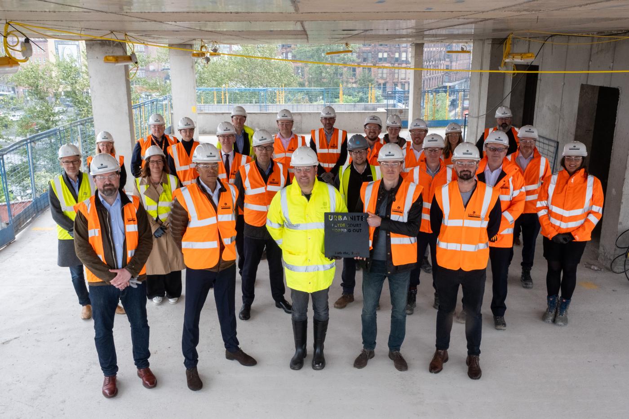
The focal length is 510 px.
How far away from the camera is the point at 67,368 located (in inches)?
180

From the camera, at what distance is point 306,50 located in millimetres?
60125

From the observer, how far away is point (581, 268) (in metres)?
6.79

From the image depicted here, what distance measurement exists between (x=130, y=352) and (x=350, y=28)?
17.6 feet

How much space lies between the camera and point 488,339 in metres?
5.03

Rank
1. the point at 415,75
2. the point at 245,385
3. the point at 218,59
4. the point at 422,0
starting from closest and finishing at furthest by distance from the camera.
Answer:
the point at 422,0 → the point at 245,385 → the point at 415,75 → the point at 218,59

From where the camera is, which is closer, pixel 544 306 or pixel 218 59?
pixel 544 306

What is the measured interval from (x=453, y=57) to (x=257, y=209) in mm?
66452

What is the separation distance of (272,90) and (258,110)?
5.38ft

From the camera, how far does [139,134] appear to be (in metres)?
16.0

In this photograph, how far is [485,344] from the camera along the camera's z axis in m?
4.93

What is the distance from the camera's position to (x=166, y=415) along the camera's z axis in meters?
3.94

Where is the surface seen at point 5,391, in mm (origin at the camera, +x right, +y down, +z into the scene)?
(-2581, 1524, 4230)

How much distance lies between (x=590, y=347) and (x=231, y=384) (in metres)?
3.40

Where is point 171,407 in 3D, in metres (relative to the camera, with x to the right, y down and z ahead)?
(-1.13, 1.57, 4.02)

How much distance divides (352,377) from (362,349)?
35 centimetres

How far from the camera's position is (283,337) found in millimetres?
5082

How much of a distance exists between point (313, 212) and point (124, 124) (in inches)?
276

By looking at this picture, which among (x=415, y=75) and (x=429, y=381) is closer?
(x=429, y=381)

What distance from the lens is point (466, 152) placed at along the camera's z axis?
415 centimetres

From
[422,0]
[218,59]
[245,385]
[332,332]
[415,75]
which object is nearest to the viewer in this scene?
[422,0]

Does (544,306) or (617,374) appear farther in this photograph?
(544,306)

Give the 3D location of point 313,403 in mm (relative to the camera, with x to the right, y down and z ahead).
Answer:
(-5, 1562, 4066)
